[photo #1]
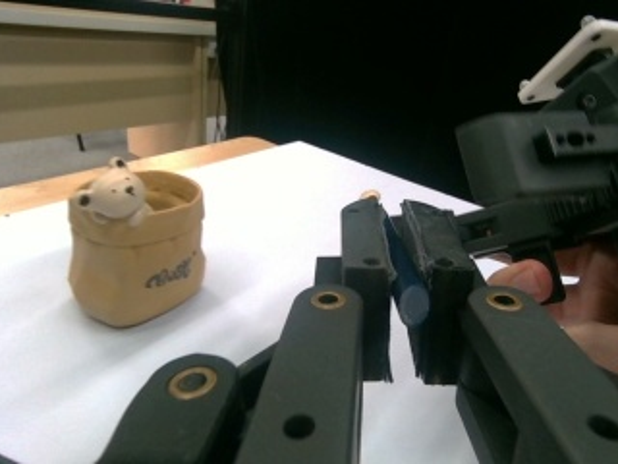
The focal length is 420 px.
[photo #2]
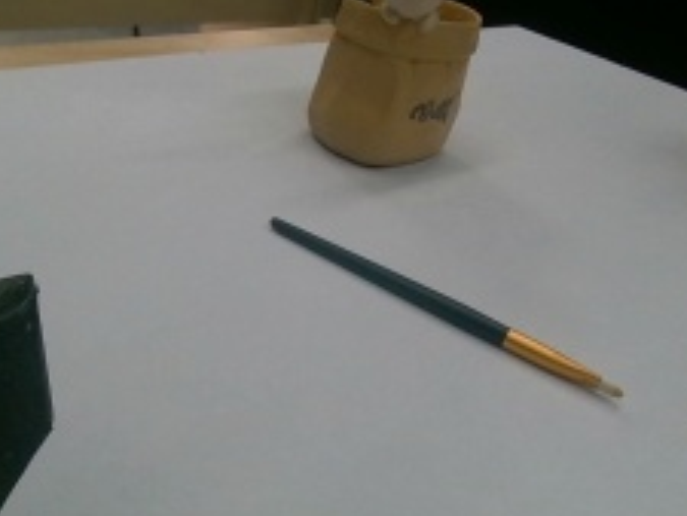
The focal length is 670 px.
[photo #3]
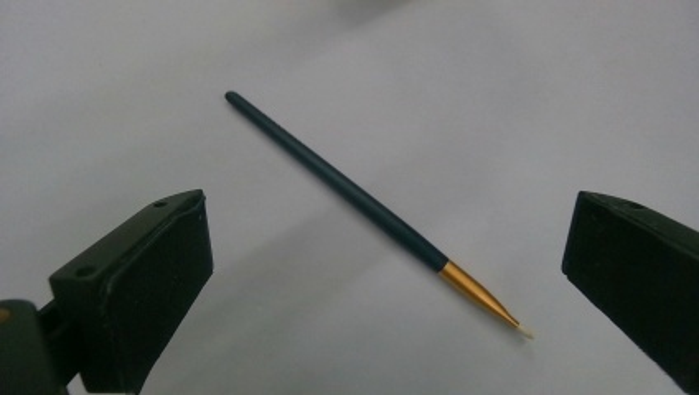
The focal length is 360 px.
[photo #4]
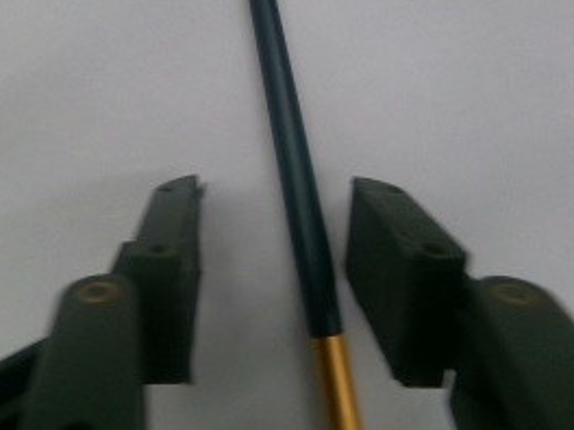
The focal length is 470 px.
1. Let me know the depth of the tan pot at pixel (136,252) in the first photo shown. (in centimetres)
25.4 centimeters
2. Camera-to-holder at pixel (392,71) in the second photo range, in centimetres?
33.4 centimeters
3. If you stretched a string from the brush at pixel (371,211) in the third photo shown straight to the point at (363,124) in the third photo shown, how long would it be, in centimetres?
4.0 centimeters
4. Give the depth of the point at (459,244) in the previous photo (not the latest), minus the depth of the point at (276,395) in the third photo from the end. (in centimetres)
-6.0 centimeters
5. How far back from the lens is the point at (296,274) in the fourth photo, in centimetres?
11.2 centimeters
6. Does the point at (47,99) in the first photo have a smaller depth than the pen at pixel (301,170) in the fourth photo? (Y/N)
N
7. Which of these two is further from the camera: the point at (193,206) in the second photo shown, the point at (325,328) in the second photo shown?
the point at (193,206) in the second photo shown
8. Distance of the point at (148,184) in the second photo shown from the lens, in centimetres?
30.1 centimeters
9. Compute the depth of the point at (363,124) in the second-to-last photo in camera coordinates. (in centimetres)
15.5 centimeters
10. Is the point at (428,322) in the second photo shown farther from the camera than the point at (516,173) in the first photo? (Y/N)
Y
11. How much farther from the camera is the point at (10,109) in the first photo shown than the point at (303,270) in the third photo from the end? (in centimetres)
113.1 centimeters
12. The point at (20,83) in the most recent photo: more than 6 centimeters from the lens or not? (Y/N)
Y
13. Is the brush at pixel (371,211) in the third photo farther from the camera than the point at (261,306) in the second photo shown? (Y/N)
N
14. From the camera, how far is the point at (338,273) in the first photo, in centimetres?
9.1 centimeters
